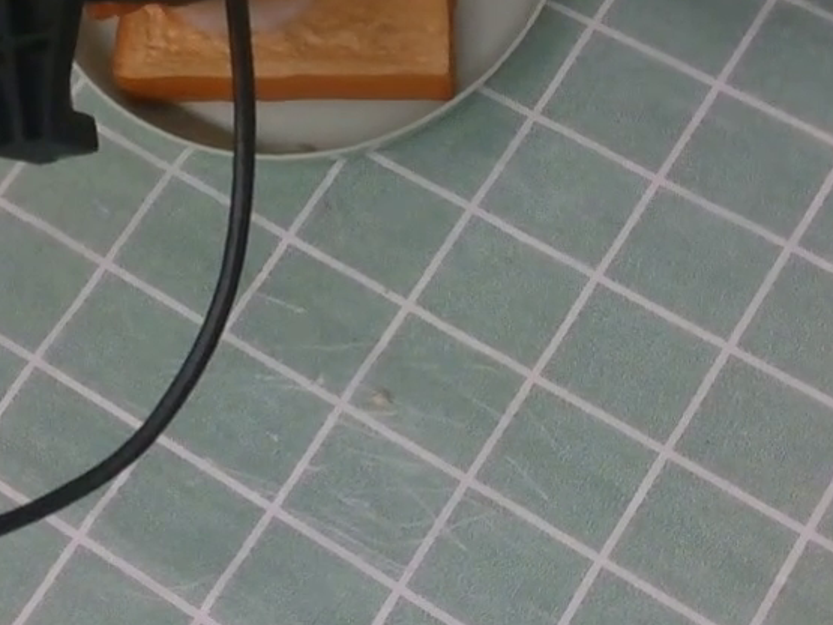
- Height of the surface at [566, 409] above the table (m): 0.000
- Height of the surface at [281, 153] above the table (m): 0.020
